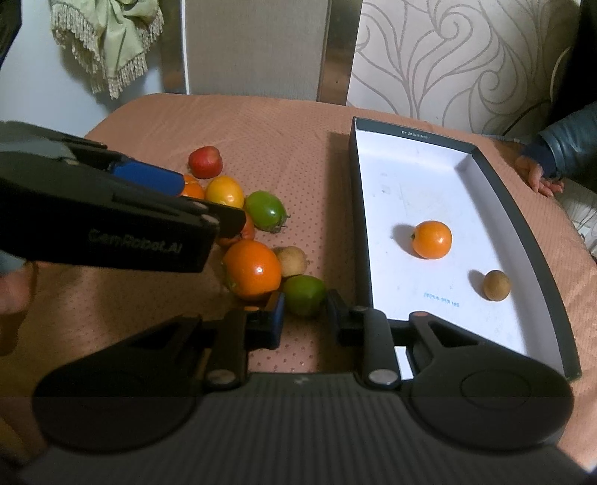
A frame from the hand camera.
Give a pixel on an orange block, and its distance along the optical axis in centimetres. I'd need a view that shows the orange block, and this one doesn't.
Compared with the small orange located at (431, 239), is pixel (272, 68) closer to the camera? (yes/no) No
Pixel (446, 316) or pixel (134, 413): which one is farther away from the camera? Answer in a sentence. Pixel (446, 316) is the more distant one.
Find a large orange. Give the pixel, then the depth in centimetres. (252, 275), 16.1 centimetres
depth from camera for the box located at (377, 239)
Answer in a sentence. I'd say 22.8 centimetres.
